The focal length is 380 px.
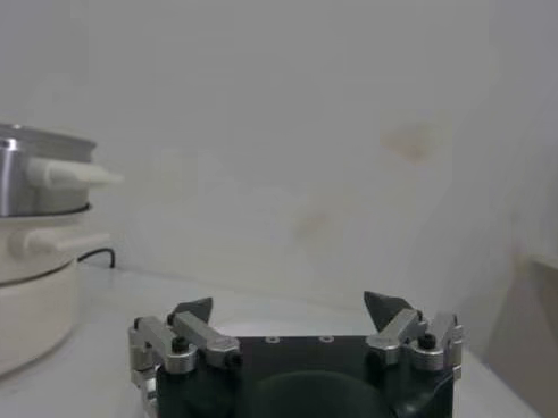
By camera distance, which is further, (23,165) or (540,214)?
(540,214)

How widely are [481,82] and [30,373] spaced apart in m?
0.780

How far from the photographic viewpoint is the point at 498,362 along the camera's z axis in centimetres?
70.0

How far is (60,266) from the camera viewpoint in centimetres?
36.9

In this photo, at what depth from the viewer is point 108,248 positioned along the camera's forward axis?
2.292ft

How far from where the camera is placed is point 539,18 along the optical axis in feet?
2.183

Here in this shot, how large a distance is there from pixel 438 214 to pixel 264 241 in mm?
322

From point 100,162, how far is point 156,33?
262 millimetres

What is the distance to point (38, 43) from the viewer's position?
2.292 ft

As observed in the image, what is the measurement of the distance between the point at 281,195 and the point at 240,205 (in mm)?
77

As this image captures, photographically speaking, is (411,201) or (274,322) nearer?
(274,322)

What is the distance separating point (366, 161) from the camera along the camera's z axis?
0.685 m

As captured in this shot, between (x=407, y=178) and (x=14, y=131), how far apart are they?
0.591 metres

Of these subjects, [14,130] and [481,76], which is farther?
[481,76]

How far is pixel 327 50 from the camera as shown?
67.7 centimetres

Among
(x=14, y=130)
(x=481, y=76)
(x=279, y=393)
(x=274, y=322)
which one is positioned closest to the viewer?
(x=279, y=393)

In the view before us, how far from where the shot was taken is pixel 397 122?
0.680 metres

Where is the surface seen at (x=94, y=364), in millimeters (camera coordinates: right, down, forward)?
(-190, 160, 377)

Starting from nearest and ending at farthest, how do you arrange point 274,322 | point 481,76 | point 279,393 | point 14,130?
point 279,393
point 14,130
point 274,322
point 481,76

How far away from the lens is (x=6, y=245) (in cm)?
29.8

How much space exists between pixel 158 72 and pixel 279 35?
0.759ft

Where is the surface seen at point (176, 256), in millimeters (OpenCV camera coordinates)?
(-193, 89, 701)

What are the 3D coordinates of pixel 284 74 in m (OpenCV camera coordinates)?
(0.010, -0.243, 0.681)
